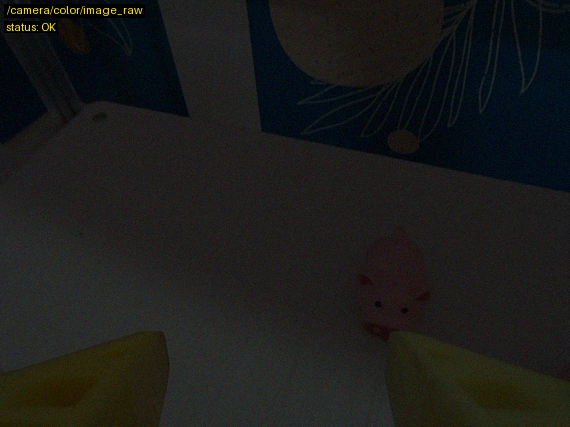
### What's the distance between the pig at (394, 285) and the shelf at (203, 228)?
Measured in 3D, the distance from the pig at (394, 285) to the shelf at (203, 228) is 112 mm.

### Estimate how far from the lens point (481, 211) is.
The z-distance from the camera to point (481, 211) is 231 mm.

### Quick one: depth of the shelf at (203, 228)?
From the lens, the shelf at (203, 228) is about 234 mm away.

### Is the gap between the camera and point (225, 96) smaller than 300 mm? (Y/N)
N

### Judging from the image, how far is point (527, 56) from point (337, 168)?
Going straight from point (527, 56) to point (337, 168) covers 216 mm.

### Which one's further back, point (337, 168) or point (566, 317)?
Comparing point (337, 168) with point (566, 317), the object at greater depth is point (337, 168).

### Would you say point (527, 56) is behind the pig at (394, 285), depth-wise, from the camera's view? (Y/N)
Y

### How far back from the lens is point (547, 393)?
The estimated depth of point (547, 393) from the camera is 66 mm.

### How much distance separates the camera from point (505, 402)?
Along the camera's viewing axis, point (505, 402) is 73 mm out.

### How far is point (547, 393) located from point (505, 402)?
Point (547, 393) and point (505, 402) sit about 9 mm from each other.

